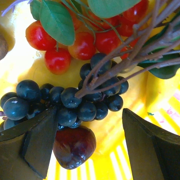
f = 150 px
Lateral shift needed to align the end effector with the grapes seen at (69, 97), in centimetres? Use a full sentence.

Measured sideways from the fingers, the position of the grapes seen at (69, 97) is 1.6 cm to the left.

